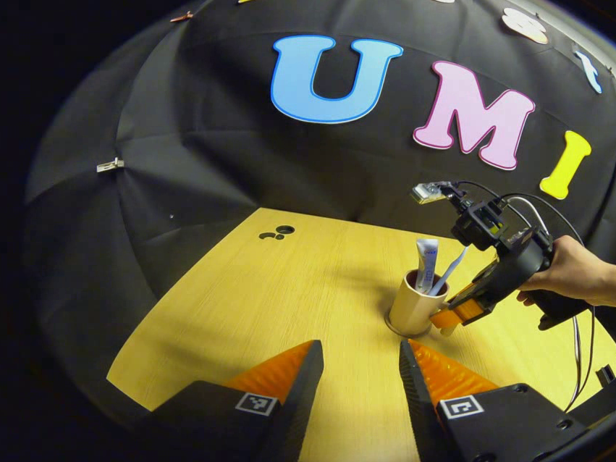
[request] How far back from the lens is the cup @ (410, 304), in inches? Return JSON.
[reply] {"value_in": 12.0}
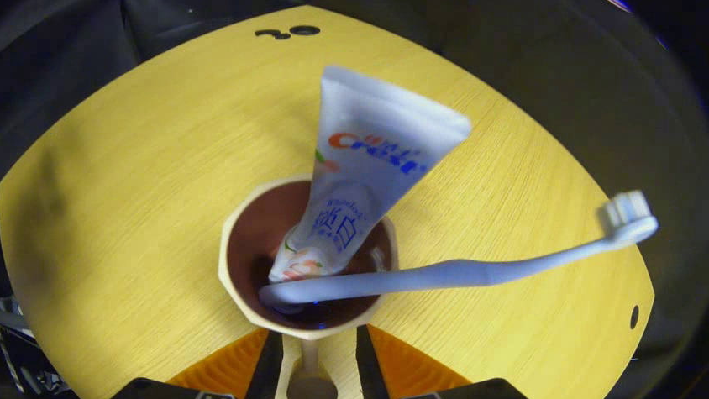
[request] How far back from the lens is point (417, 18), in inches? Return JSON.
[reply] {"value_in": 14.6}
